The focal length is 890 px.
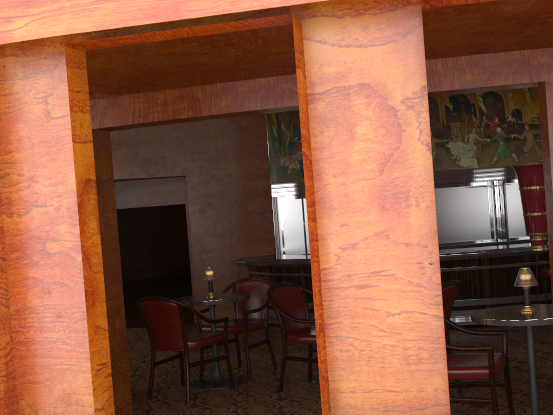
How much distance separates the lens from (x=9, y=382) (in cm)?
342

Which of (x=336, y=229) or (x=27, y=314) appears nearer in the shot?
(x=336, y=229)

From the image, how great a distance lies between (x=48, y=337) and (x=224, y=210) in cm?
1105

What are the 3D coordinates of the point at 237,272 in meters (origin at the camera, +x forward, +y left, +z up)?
(14.46, 0.64, -1.06)

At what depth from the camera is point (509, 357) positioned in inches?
294

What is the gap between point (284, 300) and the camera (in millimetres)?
6941

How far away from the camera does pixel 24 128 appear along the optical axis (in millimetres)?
3427

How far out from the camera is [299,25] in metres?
3.09

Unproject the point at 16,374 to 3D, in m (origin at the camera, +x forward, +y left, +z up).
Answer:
(3.46, 1.02, -0.65)

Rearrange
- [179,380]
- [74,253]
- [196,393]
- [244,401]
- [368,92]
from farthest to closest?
[179,380] → [196,393] → [244,401] → [74,253] → [368,92]

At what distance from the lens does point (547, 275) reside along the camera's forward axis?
1142cm

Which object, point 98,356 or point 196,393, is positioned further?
point 196,393

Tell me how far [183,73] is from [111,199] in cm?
144

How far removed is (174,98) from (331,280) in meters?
3.08

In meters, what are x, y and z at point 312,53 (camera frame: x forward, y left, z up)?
(3.13, -0.13, 0.54)

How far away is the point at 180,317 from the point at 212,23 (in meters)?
3.79

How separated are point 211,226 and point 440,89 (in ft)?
30.4

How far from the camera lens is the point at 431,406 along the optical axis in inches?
121

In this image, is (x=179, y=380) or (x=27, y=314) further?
(x=179, y=380)

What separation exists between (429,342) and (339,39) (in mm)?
1100

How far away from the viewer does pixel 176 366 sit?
829cm

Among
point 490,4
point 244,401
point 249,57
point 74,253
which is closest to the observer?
point 74,253

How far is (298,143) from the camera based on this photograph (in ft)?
48.5
